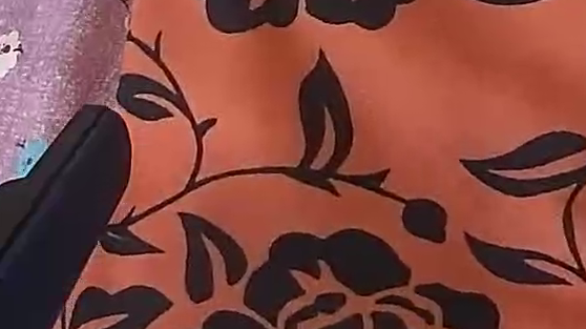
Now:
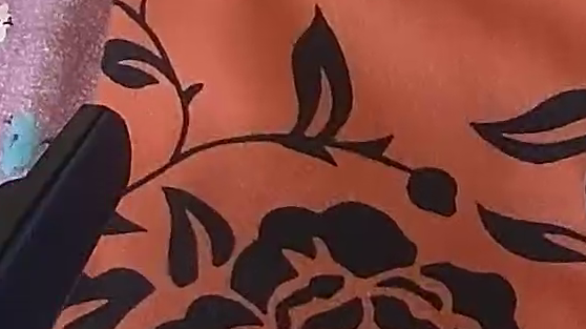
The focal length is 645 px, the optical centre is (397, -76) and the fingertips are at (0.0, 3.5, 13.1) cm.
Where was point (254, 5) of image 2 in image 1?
[263, 47]
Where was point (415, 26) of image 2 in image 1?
[410, 69]
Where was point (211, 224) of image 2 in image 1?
[225, 247]
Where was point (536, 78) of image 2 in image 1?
[520, 118]
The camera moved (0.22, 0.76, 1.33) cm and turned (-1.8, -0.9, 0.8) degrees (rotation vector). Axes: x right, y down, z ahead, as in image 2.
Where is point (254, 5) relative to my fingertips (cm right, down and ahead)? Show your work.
Same point in image 1: (263, 47)
Lens distortion: small
With the camera's turn undone = (263, 47) rotated by (1.8, 0.9, -0.8) degrees = (276, 28)
Parallax in y = 28 - 5 = 23 px
Pixels from centre = 28 - (-76) = 104 px
Depth = (focal length × move down - pixels from centre × move ahead) / parallax = (645 × 0.76 - 104 × 1.33) / 23 = (490.2 - 138.32) / 23 = 351.88 / 23 = 15.3 cm
Right of the camera = (x - centre x) × depth / focal length = (254 - 397) × 15.3 / 645 = -3.4 cm
Down from the camera = (y - centre y) × depth / focal length = (5 - (-76)) × 15.3 / 645 = 1.9 cm
Offset = (right, down, depth) - fingertips = (-3.4, 1.9, 15.3) - (0.0, 3.5, 13.1) = (-3.4, -1.6, 2.2) cm
Between the fingers? no
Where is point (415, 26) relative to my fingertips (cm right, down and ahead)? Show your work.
Same point in image 1: (410, 69)
Lens distortion: small
With the camera's turn undone = (410, 69) rotated by (1.8, 0.9, -0.8) degrees = (422, 48)
Parallax in y = 48 - 26 = 22 px
Pixels from centre = 48 - (-76) = 124 px
Depth = (focal length × move down - pixels from centre × move ahead) / parallax = (645 × 0.76 - 124 × 1.33) / 22 = (490.2 - 164.92) / 22 = 325.28 / 22 = 14.8 cm
Right of the camera = (x - centre x) × depth / focal length = (415 - 397) × 14.8 / 645 = 0.4 cm
Down from the camera = (y - centre y) × depth / focal length = (26 - (-76)) × 14.8 / 645 = 2.3 cm
Offset = (right, down, depth) - fingertips = (0.4, 2.3, 14.8) - (0.0, 3.5, 13.1) = (0.4, -1.2, 1.7) cm
Between the fingers? no
